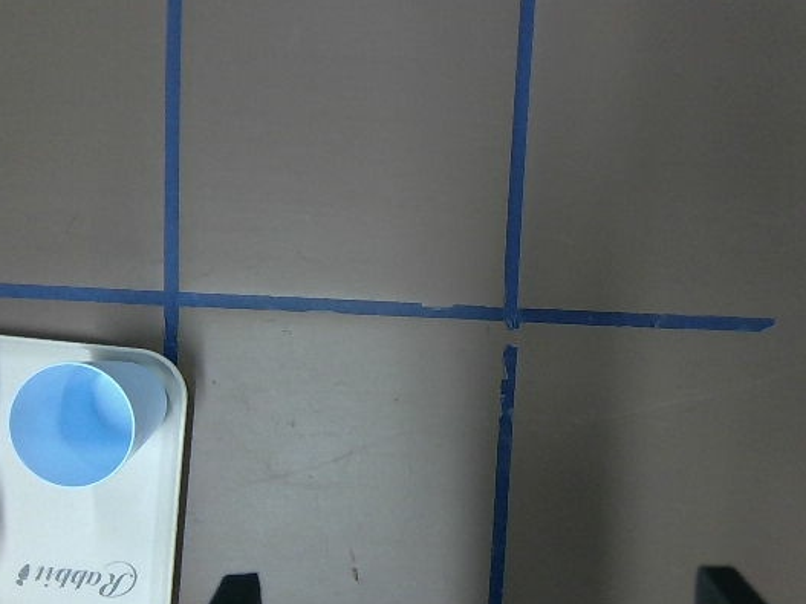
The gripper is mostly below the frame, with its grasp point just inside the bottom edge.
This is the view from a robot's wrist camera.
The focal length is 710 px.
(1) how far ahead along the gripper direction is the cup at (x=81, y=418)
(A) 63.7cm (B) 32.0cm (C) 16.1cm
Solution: (B)
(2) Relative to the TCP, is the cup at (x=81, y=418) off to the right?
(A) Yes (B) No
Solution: (B)
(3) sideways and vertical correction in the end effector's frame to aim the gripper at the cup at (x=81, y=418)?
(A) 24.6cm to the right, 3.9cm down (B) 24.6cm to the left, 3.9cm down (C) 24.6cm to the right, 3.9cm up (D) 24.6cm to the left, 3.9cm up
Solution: (B)
